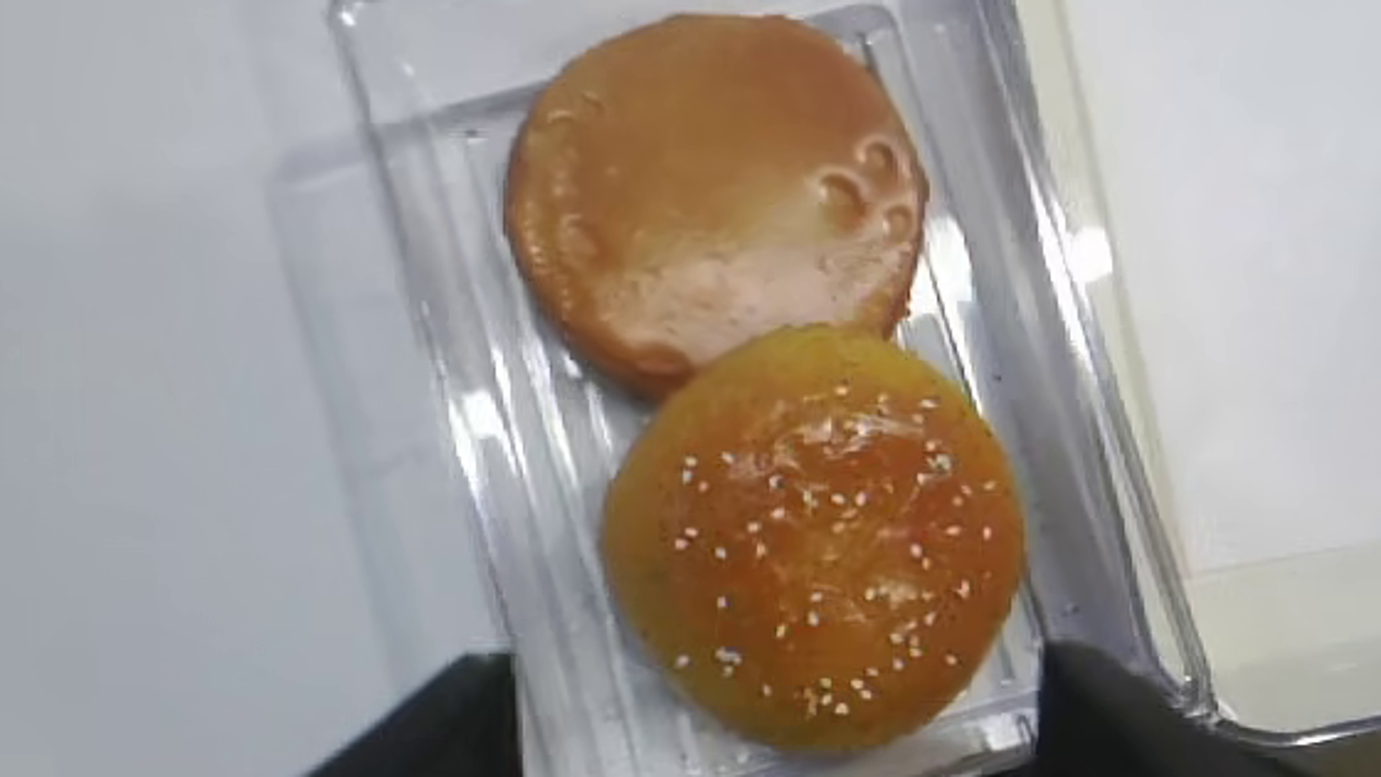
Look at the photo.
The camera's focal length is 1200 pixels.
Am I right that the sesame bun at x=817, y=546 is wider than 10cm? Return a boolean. False
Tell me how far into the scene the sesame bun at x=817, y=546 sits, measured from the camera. About 23cm
